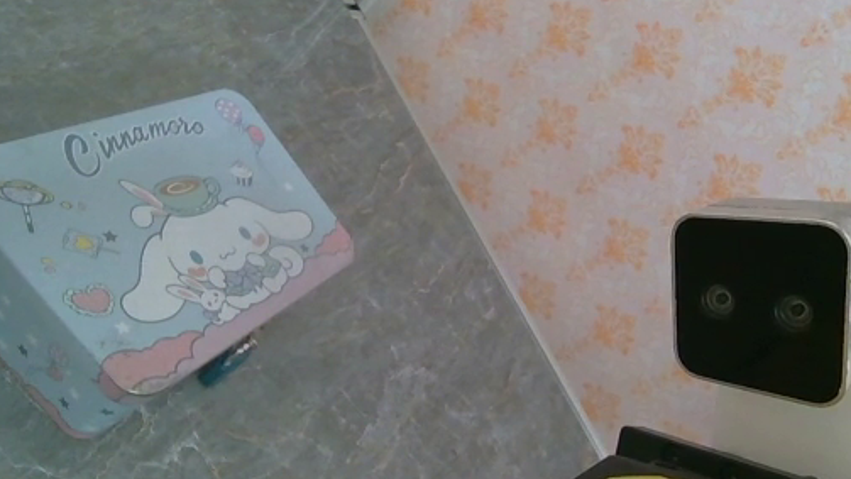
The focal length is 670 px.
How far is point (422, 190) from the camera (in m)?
0.630
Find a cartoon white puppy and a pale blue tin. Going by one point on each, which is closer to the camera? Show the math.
Cartoon white puppy: at (202, 244), depth ≈ 34.4 cm
Pale blue tin: at (85, 366), depth ≈ 28.9 cm
Comparison: 28.9 < 34.4
Closer to the camera: pale blue tin
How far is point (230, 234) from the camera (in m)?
0.360
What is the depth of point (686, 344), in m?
0.163
